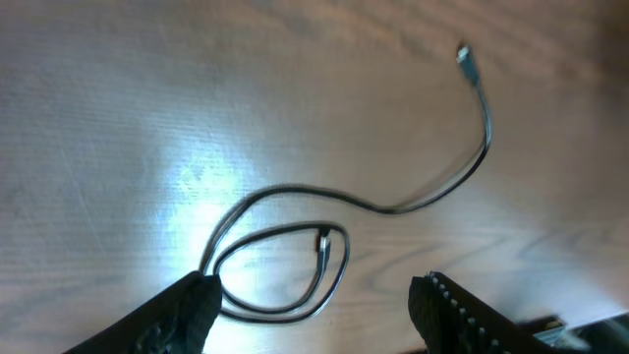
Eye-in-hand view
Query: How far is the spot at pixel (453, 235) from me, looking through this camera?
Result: 34.8 centimetres
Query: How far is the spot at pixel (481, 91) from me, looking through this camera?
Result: 26.0 centimetres
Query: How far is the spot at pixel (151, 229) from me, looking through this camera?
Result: 22.1 centimetres
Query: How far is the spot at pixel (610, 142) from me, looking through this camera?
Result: 36.4 centimetres
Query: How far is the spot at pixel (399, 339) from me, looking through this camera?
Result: 42.1 centimetres
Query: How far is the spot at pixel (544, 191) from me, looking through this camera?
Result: 36.7 centimetres
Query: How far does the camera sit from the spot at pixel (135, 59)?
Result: 16.9 centimetres
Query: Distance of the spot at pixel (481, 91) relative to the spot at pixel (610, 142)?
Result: 23.1 centimetres
